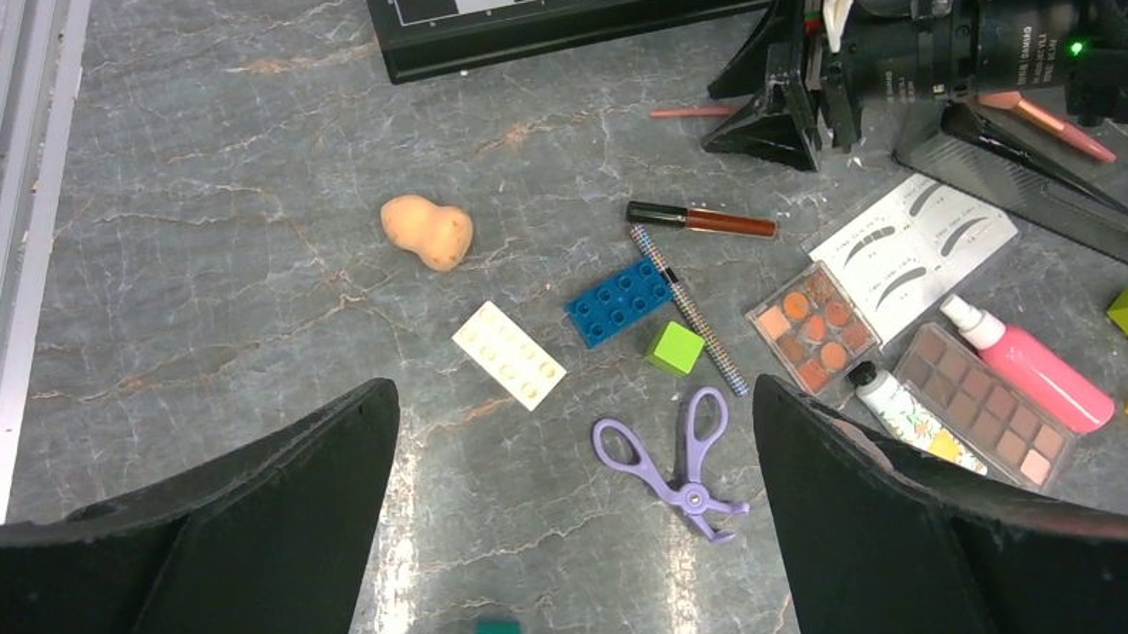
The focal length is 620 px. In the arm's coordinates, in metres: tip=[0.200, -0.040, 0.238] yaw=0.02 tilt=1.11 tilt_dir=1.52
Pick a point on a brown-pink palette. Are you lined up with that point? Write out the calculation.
Brown-pink palette: at (996, 419)
Spot straight below the gripper: (525, 427)
Offset right in the image ≈ 0.319 m
Offset up in the image ≈ 0.004 m
Image right, in the arm's axes = (cos(yaw), sin(yaw)) = (cos(0.02), sin(0.02)) = (1.000, 0.020)
Image up, in the arm's axes = (-sin(yaw), cos(yaw)) = (-0.020, 1.000)
Move = offset right × image right + offset up × image up = 0.319 × (1.000, 0.020) + 0.004 × (-0.020, 1.000) = (0.319, 0.010) m
Target = tip + move = (0.200, -0.040) + (0.319, 0.010) = (0.519, -0.030) m
Distance to move = √(0.319² + 0.010²) = 0.319 m
Lined up (within 0.02 m)? 0.319 ≥ 0.02, so no
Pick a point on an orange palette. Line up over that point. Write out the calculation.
Orange palette: at (812, 326)
Spot straight below the gripper: (525, 427)
Offset right in the image ≈ 0.189 m
Offset up in the image ≈ 0.065 m
Image right, in the arm's axes = (cos(yaw), sin(yaw)) = (cos(0.02), sin(0.02)) = (1.000, 0.020)
Image up, in the arm's axes = (-sin(yaw), cos(yaw)) = (-0.020, 1.000)
Move = offset right × image right + offset up × image up = 0.189 × (1.000, 0.020) + 0.065 × (-0.020, 1.000) = (0.188, 0.069) m
Target = tip + move = (0.200, -0.040) + (0.188, 0.069) = (0.388, 0.029) m
Distance to move = √(0.188² + 0.069²) = 0.200 m
Already lined up (within 0.02 m)? 0.200 ≥ 0.02, so no
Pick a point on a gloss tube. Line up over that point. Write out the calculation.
Gloss tube: at (644, 212)
Spot straight below the gripper: (525, 427)
Offset right in the image ≈ 0.075 m
Offset up in the image ≈ 0.136 m
Image right, in the arm's axes = (cos(yaw), sin(yaw)) = (cos(0.02), sin(0.02)) = (1.000, 0.020)
Image up, in the arm's axes = (-sin(yaw), cos(yaw)) = (-0.020, 1.000)
Move = offset right × image right + offset up × image up = 0.075 × (1.000, 0.020) + 0.136 × (-0.020, 1.000) = (0.072, 0.138) m
Target = tip + move = (0.200, -0.040) + (0.072, 0.138) = (0.272, 0.098) m
Distance to move = √(0.072² + 0.138²) = 0.156 m
Already lined up (within 0.02 m)? 0.156 ≥ 0.02, so no
